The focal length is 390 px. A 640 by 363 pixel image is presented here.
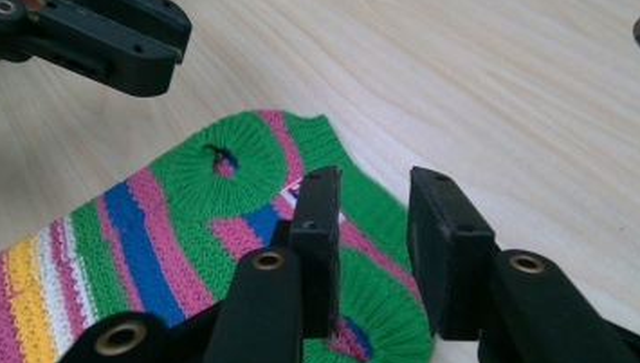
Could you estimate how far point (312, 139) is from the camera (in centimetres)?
20.6

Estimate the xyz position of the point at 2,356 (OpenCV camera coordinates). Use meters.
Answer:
(-0.139, 0.077, 0.179)

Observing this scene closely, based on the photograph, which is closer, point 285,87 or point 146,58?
point 146,58

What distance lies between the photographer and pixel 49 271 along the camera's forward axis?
0.195 metres

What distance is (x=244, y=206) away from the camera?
0.626 ft

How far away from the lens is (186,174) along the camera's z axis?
0.206m

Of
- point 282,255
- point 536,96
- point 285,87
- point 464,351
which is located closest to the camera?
point 282,255

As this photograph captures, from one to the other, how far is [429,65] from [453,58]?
0.57 inches

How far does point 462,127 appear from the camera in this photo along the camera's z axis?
20.1 centimetres

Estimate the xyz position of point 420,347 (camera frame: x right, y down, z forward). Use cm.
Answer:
(3.9, 6.3, 14.9)

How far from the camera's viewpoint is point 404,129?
206mm

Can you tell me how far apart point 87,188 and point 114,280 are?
66 millimetres

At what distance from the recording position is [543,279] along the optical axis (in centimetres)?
6.4

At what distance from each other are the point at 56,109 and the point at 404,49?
0.745 feet

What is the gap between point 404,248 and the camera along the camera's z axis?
0.169 m

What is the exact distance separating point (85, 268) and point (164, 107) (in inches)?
4.04

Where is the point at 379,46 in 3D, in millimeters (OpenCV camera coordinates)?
(37, -83, 237)

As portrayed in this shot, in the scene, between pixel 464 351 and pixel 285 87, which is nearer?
pixel 464 351

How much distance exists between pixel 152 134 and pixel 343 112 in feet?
0.374

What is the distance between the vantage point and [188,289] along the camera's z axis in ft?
0.583

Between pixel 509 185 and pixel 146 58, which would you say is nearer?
pixel 146 58

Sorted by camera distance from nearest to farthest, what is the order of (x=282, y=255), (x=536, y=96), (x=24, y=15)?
(x=282, y=255) → (x=24, y=15) → (x=536, y=96)

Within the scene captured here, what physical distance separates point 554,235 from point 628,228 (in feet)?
0.101
